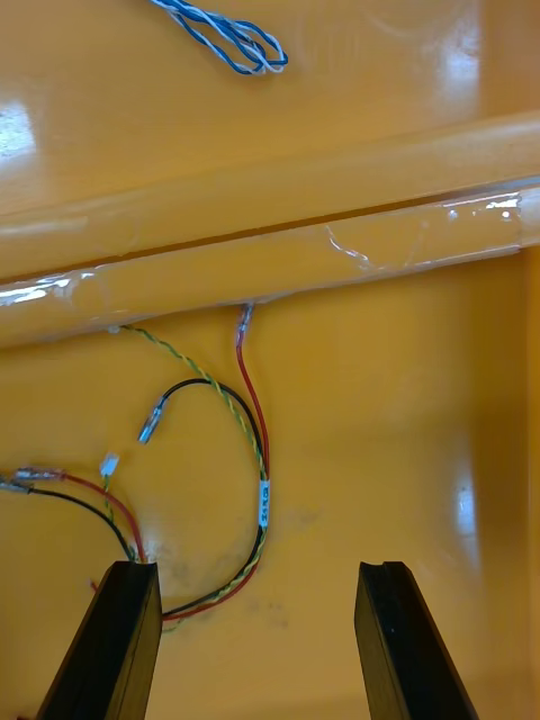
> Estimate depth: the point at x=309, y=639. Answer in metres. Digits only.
0.231
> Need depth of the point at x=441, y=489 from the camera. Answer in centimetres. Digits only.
20.8
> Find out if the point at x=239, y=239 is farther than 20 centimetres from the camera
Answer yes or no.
No
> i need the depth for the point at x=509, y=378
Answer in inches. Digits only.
7.6
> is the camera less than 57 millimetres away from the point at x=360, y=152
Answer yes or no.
No
